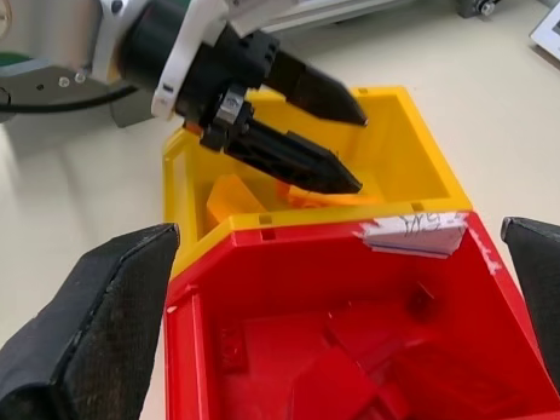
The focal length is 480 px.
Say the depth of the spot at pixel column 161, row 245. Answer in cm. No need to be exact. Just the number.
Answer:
9
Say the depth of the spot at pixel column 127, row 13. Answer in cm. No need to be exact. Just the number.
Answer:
22
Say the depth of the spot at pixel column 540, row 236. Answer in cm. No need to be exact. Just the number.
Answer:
9
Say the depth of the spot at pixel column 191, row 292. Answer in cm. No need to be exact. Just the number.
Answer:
24
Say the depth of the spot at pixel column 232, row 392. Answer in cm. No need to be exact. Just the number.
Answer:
26
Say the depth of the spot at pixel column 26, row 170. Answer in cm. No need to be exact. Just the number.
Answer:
36
